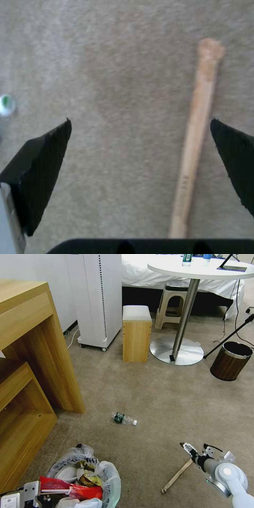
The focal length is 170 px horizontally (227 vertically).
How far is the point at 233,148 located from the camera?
96mm

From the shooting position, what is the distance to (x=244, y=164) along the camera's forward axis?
3.45 inches

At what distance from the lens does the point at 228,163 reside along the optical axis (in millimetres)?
100

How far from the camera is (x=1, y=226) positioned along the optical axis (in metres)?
0.059

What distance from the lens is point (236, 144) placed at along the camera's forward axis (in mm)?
93

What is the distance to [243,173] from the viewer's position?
0.290ft
